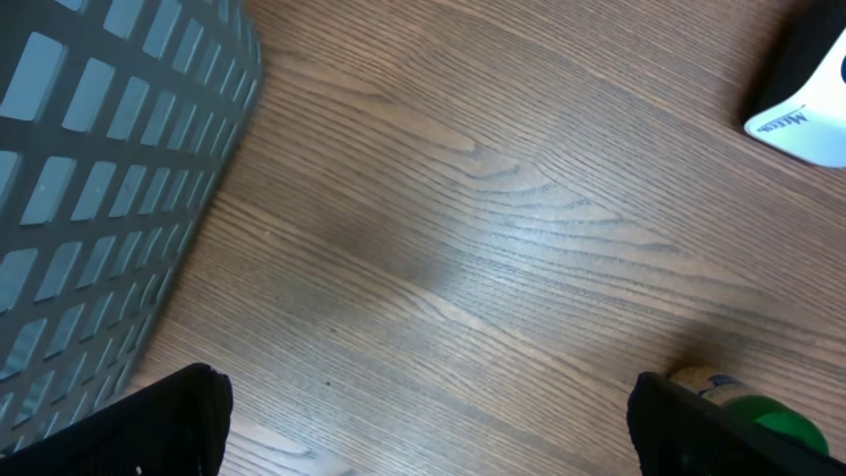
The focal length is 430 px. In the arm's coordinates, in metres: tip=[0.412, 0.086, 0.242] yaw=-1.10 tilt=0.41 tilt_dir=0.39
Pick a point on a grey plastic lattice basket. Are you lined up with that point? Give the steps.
Grey plastic lattice basket: pixel (130, 73)
Spot straight below the gripper: (412, 265)
Offset right in the picture ~ -0.112 m
Offset up in the picture ~ 0.094 m
Picture right, in the arm's axes = (cos(yaw), sin(yaw)) = (cos(-1.10), sin(-1.10)) = (0.454, -0.891)
Picture up, in the arm's axes = (-sin(yaw), cos(yaw)) = (0.891, 0.454)
Move = offset right * picture right + offset up * picture up = -0.112 * (0.454, -0.891) + 0.094 * (0.891, 0.454) = (0.033, 0.142) m
New position = tip + move = (0.412, 0.086) + (0.033, 0.142) = (0.445, 0.228) m
Length of the move = sqrt(0.033**2 + 0.142**2) = 0.146 m
Lined up (within 0.02 m)? 0.146 >= 0.02, so no
